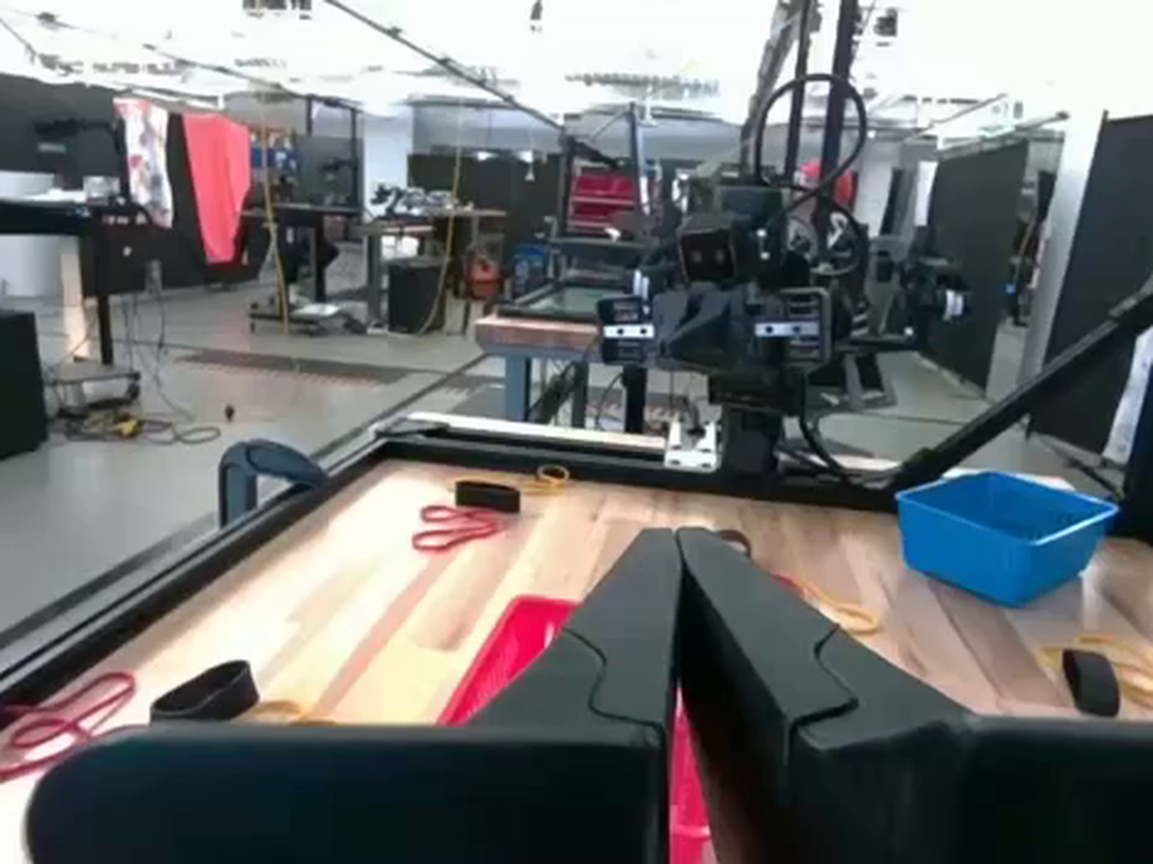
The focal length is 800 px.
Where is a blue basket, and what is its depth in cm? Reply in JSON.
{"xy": [1026, 548], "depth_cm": 55.5}
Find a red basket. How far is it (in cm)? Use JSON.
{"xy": [536, 617], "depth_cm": 41.1}
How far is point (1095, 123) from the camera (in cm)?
390.5
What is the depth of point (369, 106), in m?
4.709
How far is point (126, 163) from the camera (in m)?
3.852
